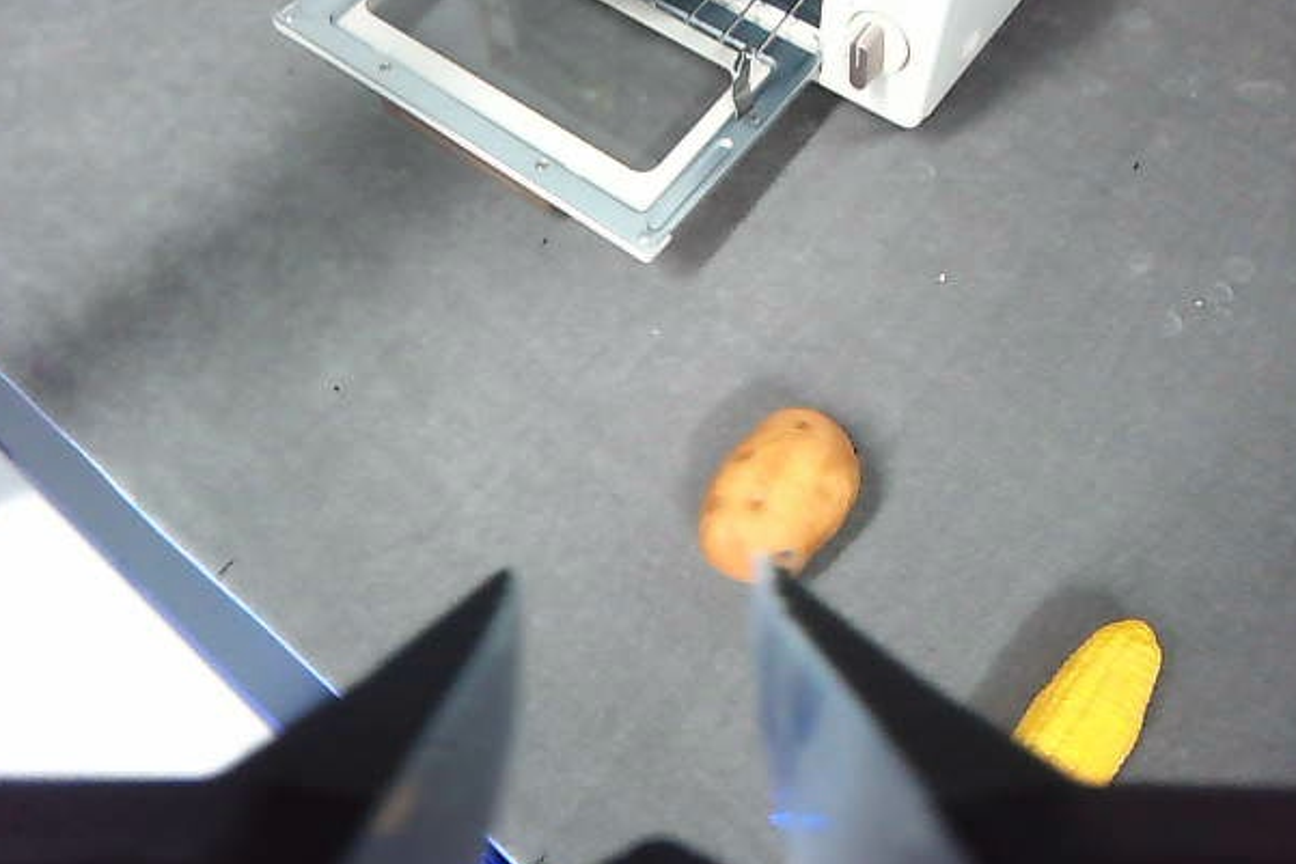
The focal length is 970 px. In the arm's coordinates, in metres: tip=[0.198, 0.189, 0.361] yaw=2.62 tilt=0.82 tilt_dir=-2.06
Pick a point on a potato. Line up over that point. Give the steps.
Potato: pixel (786, 492)
Going straight down, the gripper lands at: (669, 789)
Error right in the picture ≈ 0.054 m
Error up in the picture ≈ 0.120 m
Picture right, in the arm's axes = (cos(yaw), sin(yaw)) = (cos(2.62), sin(2.62)) = (-0.867, 0.498)
Picture up, in the arm's axes = (-sin(yaw), cos(yaw)) = (-0.498, -0.867)
Move = error right * picture right + error up * picture up = 0.054 * (-0.867, 0.498) + 0.120 * (-0.498, -0.867) = (-0.107, -0.077) m
Goal = tip + move = (0.198, 0.189) + (-0.107, -0.077) = (0.091, 0.112) m
Length of the move = sqrt((-0.107)^2 + (-0.077)^2) = 0.132 m
Already lined up (within 0.02 m)? 0.132 >= 0.02, so no
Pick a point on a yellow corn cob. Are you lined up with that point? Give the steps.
Yellow corn cob: pixel (1083, 720)
Going straight down, the gripper lands at: (669, 789)
Error right in the picture ≈ 0.172 m
Error up in the picture ≈ 0.024 m
Picture right, in the arm's axes = (cos(yaw), sin(yaw)) = (cos(2.62), sin(2.62)) = (-0.867, 0.498)
Picture up, in the arm's axes = (-sin(yaw), cos(yaw)) = (-0.498, -0.867)
Move = error right * picture right + error up * picture up = 0.172 * (-0.867, 0.498) + 0.024 * (-0.498, -0.867) = (-0.161, 0.065) m
Goal = tip + move = (0.198, 0.189) + (-0.161, 0.065) = (0.037, 0.254) m
Length of the move = sqrt((-0.161)^2 + 0.065^2) = 0.174 m
Lined up (within 0.02 m)? 0.174 >= 0.02, so no
